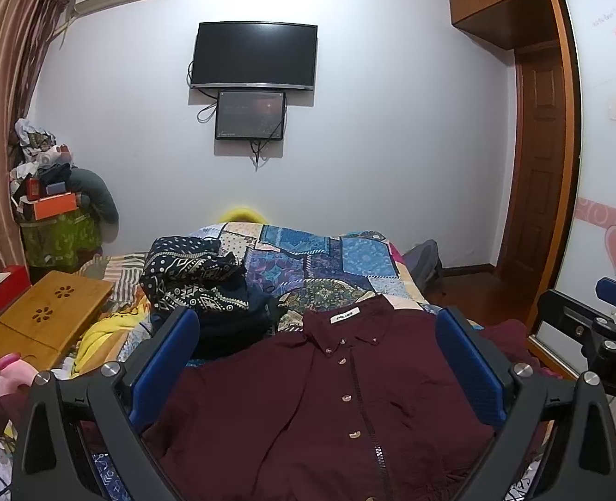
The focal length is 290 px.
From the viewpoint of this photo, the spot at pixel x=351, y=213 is 1816 mm away.
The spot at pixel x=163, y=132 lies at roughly 1432 mm from the camera.
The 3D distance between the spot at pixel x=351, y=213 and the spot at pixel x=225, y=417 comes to 1611 mm.
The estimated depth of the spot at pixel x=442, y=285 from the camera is 1896 mm.
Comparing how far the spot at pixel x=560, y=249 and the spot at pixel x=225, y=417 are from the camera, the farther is the spot at pixel x=560, y=249.
